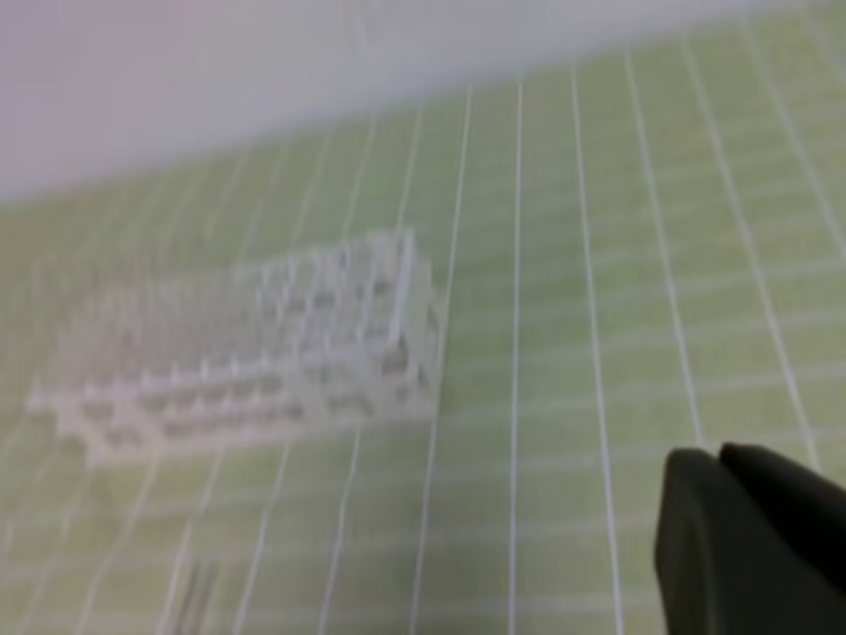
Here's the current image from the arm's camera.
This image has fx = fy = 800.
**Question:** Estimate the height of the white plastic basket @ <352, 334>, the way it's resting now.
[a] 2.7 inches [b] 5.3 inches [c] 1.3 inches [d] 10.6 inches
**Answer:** a

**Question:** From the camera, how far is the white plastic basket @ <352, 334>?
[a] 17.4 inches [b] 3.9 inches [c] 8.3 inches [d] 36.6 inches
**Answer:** a

